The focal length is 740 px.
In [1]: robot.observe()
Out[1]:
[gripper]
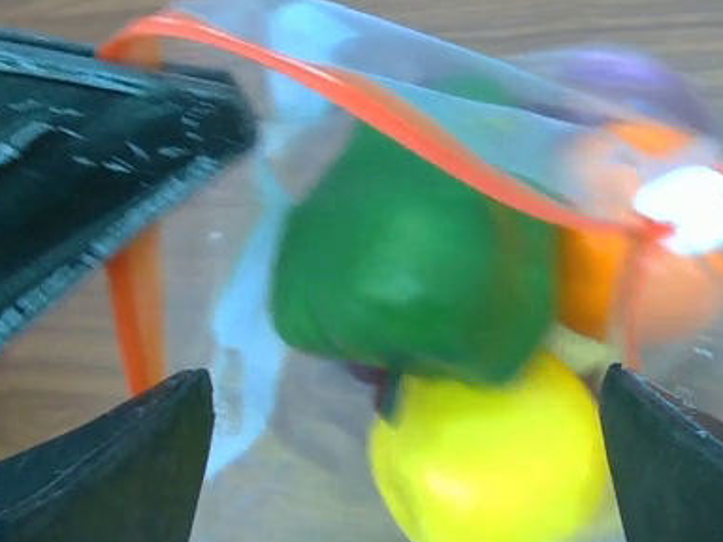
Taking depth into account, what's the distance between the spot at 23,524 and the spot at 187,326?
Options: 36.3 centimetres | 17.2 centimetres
36.3 centimetres
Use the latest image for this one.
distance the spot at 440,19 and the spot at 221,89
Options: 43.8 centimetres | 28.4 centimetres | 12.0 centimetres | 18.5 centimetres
28.4 centimetres
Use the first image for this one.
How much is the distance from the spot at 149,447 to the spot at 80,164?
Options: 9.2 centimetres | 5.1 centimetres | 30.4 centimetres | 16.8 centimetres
5.1 centimetres
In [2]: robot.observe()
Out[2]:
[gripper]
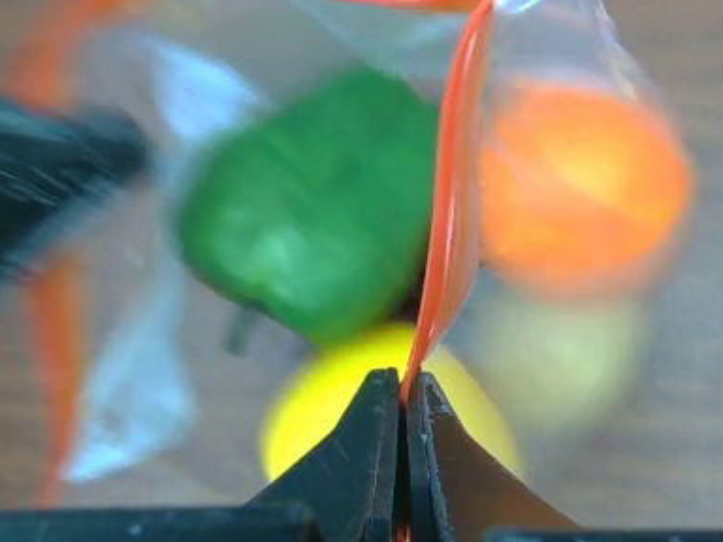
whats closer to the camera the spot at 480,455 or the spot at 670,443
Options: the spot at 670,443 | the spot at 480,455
the spot at 480,455
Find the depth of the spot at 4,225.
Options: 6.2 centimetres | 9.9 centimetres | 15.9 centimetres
15.9 centimetres
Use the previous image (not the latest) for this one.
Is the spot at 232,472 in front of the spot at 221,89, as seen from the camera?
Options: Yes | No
No
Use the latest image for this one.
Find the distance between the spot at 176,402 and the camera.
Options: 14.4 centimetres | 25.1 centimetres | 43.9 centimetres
43.9 centimetres
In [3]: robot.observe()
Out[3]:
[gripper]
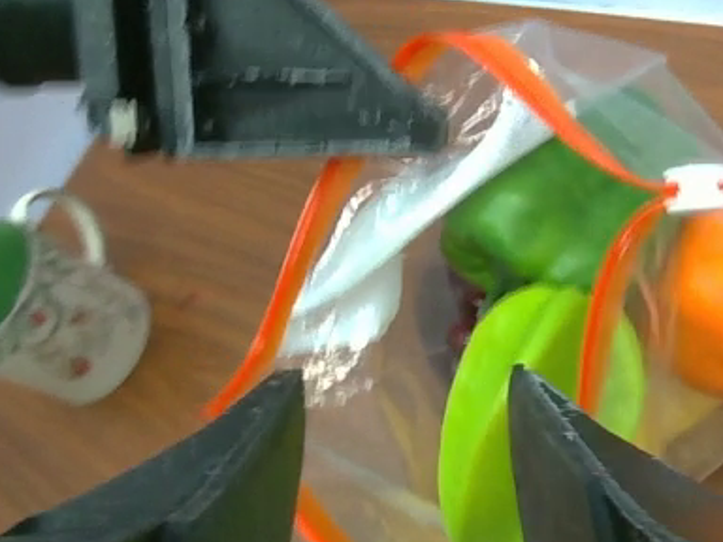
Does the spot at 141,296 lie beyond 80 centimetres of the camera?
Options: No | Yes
No
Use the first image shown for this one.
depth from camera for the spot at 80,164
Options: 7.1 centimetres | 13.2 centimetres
13.2 centimetres
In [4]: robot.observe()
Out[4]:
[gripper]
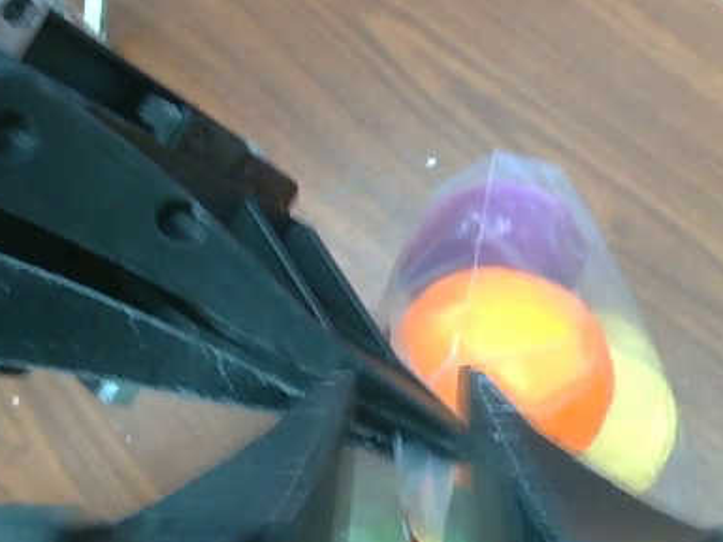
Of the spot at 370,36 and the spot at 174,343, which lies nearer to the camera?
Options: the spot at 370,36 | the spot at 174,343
the spot at 174,343
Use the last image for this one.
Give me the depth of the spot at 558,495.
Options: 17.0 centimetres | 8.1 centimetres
8.1 centimetres
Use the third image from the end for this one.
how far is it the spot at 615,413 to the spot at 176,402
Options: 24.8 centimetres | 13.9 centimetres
24.8 centimetres
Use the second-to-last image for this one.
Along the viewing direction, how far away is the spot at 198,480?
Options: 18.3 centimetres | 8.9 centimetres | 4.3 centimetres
8.9 centimetres
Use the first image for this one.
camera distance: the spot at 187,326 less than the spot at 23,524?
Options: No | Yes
No
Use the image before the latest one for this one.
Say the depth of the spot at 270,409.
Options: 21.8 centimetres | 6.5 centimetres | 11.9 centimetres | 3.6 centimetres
11.9 centimetres
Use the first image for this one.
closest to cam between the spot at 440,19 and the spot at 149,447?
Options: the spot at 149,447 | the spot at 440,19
the spot at 149,447
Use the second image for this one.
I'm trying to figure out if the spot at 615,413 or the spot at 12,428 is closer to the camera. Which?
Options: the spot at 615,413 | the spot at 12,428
the spot at 615,413
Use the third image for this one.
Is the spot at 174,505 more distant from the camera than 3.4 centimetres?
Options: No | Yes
Yes
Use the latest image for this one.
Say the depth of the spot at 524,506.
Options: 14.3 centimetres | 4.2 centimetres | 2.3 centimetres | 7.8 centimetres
7.8 centimetres
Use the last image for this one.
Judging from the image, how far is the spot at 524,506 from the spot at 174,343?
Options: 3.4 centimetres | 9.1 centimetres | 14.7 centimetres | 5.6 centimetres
9.1 centimetres
